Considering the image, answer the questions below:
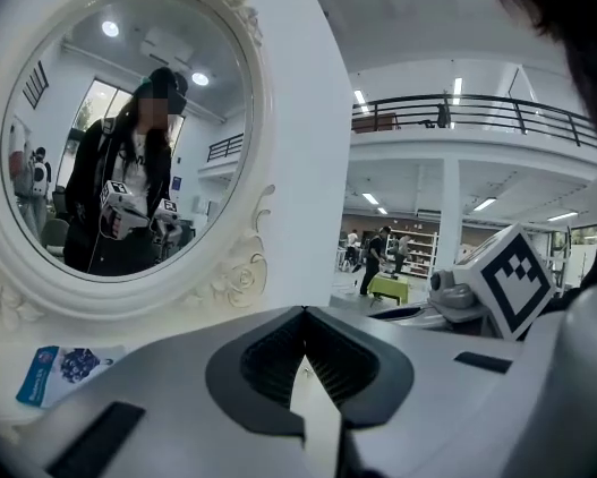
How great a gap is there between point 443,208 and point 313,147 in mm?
2401

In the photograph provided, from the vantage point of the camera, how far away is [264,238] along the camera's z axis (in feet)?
1.390

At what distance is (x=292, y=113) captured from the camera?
1.375 feet

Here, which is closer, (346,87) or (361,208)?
(346,87)

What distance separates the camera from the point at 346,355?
0.072m

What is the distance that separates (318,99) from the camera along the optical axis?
1.711 ft

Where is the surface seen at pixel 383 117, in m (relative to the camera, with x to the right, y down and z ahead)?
(1.639, -2.341, 2.580)

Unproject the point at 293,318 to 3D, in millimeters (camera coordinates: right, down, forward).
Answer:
(-3, 47, 97)

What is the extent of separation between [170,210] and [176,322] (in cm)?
20.6

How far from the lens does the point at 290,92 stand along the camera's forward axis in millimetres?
389

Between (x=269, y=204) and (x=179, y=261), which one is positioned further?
(x=269, y=204)

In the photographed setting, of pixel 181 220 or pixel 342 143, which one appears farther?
pixel 342 143

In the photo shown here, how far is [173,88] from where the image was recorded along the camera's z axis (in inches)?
7.85

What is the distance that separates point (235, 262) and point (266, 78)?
436 mm

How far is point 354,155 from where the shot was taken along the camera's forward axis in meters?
2.822

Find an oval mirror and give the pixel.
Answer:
(119, 148)

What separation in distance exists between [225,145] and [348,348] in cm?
39.2

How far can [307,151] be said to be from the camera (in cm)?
52.2
